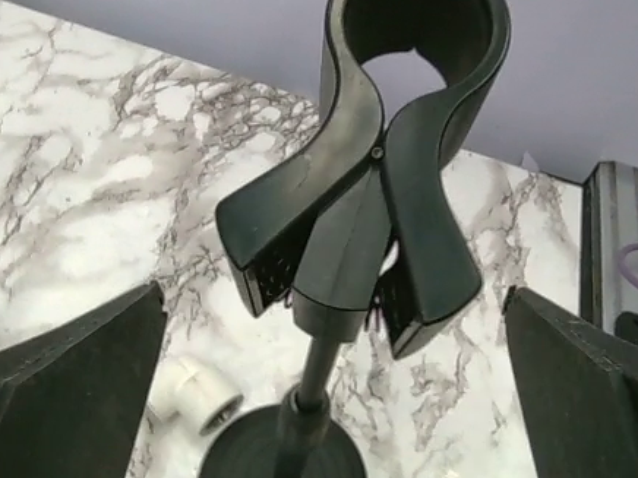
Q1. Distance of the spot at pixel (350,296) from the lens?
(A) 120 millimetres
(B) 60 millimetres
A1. (A) 120 millimetres

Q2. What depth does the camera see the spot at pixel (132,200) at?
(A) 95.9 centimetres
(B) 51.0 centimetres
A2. (B) 51.0 centimetres

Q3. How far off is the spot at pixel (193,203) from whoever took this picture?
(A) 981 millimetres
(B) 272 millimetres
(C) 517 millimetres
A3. (C) 517 millimetres

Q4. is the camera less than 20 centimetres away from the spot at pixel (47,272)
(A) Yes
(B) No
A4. (B) No

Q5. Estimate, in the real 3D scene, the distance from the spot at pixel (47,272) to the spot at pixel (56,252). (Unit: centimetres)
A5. 2.0 centimetres

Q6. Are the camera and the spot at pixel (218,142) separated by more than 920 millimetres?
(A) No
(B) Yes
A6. (A) No

